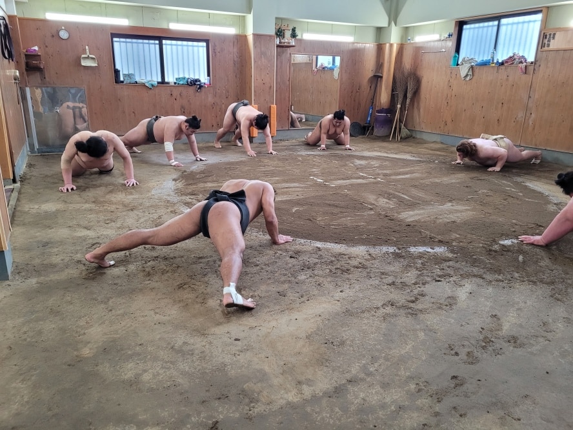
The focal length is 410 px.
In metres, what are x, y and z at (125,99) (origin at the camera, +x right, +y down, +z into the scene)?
(-2.62, -1.87, 6.68)

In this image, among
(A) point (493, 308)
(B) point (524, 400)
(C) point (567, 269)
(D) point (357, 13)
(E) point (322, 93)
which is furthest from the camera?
(E) point (322, 93)

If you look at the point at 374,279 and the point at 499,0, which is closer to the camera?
the point at 374,279

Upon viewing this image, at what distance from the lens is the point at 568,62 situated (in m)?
5.46

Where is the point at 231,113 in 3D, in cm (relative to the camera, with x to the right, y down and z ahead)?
(-90, -165, 668)

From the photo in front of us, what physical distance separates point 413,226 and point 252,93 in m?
4.99

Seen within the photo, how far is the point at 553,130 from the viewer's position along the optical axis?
5.75 m

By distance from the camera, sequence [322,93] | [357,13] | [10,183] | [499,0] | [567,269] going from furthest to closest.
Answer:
[322,93] > [357,13] > [499,0] > [10,183] > [567,269]

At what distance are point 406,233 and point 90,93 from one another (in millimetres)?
5603

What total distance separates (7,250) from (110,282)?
0.58 meters

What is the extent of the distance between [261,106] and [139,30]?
231 centimetres

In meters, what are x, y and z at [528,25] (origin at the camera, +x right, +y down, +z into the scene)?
(3.49, -2.73, 5.92)

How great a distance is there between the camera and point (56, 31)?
5.97 m

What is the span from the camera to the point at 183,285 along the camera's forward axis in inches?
84.9

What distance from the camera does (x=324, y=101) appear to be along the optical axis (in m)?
9.80

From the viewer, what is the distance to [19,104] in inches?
213

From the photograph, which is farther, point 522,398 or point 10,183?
point 10,183

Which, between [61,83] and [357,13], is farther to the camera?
[357,13]

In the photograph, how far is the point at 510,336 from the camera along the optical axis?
176 centimetres

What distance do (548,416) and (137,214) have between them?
293 centimetres

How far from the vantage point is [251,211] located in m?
2.30

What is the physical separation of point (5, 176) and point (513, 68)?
22.1ft

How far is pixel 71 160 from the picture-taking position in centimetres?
382
